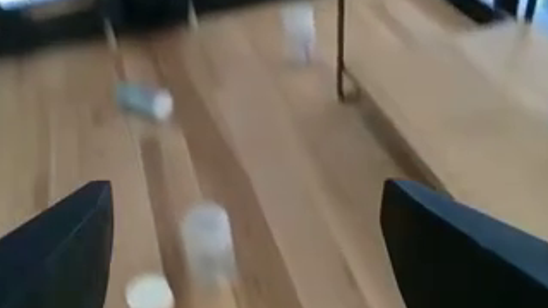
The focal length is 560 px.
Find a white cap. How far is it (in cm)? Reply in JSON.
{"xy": [148, 293], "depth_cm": 33.0}
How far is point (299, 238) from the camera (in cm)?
42.8
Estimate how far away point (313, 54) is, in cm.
63.1
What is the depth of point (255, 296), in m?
0.390
